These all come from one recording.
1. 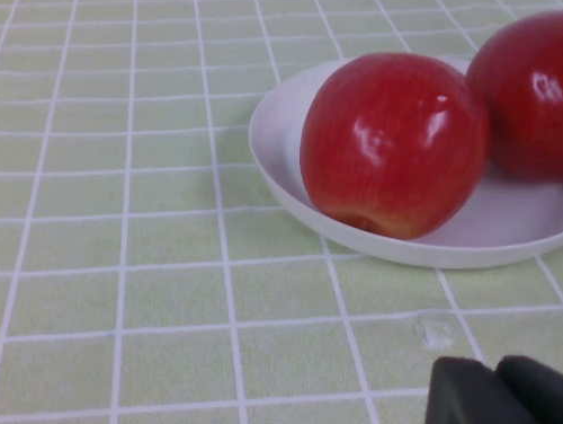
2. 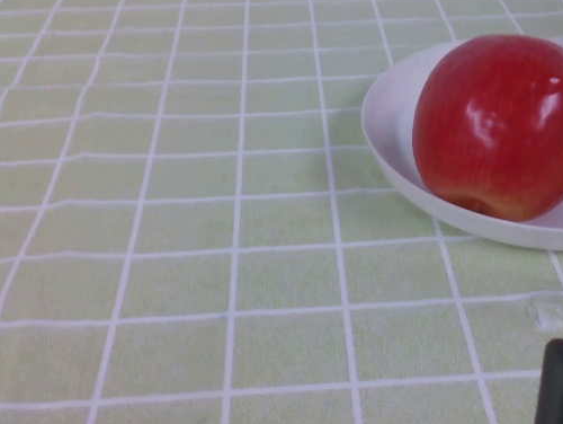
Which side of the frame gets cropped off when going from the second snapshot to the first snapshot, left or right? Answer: left
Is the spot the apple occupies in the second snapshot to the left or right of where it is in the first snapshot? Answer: right
